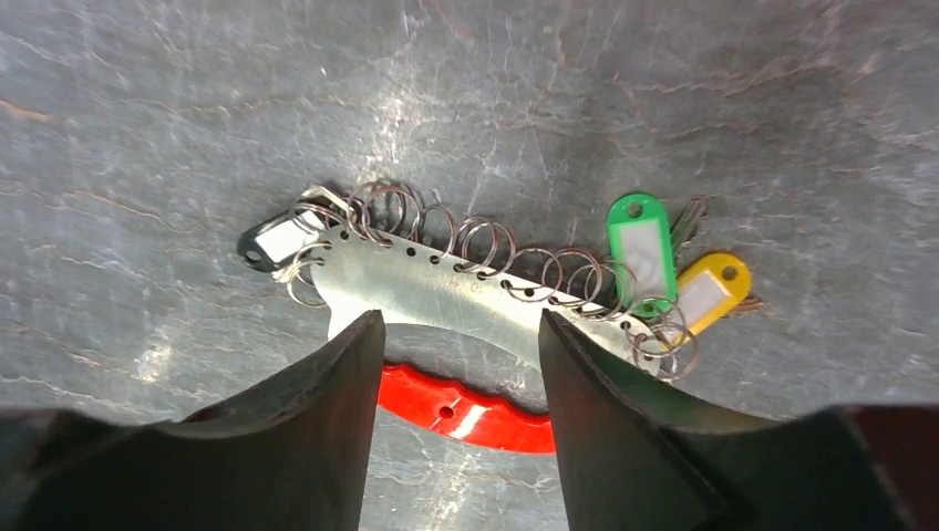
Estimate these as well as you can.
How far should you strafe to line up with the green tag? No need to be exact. right 67 mm
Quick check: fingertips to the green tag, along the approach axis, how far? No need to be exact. 48 mm
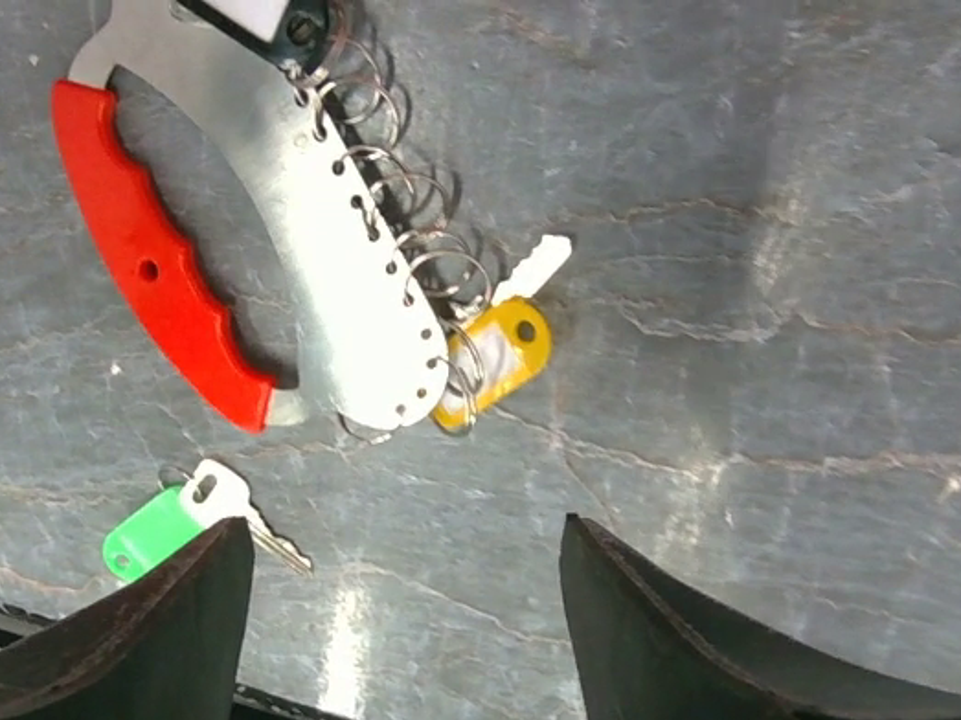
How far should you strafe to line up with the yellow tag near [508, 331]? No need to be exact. right 27 mm
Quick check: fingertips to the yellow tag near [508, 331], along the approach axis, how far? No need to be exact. 77 mm
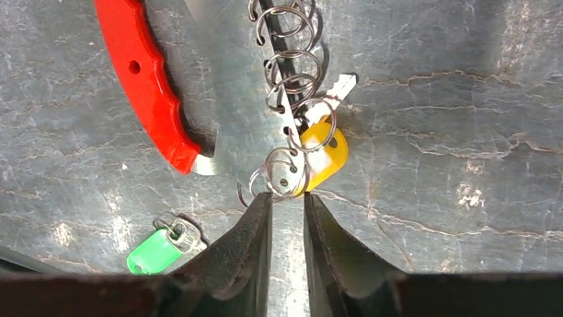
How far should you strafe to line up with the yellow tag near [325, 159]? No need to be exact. right 16 mm
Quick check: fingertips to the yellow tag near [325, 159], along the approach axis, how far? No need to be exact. 26 mm
